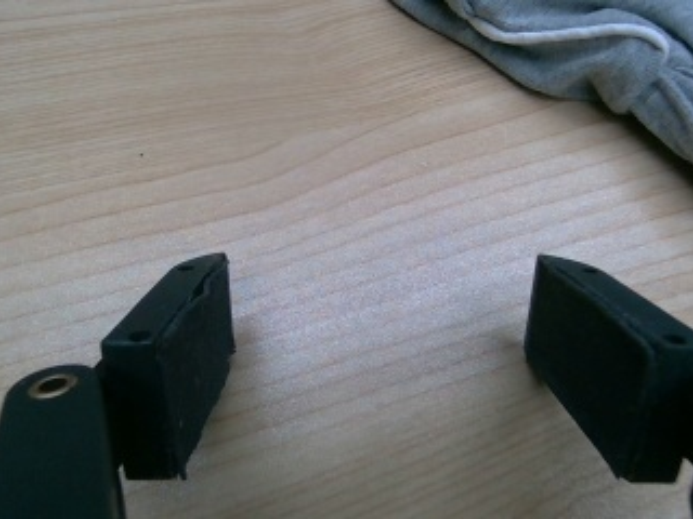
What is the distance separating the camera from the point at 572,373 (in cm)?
8.0

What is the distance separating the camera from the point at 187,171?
13.1 centimetres

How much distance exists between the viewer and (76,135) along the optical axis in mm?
137

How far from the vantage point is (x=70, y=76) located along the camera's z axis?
150 mm

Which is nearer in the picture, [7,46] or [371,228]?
[371,228]

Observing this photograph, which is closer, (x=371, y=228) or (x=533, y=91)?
(x=371, y=228)

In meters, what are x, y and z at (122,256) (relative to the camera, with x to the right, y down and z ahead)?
(-0.057, -0.001, 0.117)

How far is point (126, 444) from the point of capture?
6.6 centimetres

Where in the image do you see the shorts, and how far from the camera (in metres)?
(652, 65), 0.132 metres

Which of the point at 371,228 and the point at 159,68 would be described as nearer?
the point at 371,228

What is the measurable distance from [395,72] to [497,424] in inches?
4.35

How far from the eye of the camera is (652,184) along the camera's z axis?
0.131m

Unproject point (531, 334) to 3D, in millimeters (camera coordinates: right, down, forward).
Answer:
(37, 15, 96)

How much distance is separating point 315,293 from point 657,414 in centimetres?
7.1

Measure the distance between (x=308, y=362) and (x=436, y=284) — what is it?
36 mm

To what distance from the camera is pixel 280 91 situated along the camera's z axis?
0.147 meters

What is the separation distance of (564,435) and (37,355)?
116mm

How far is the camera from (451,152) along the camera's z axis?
13.6cm
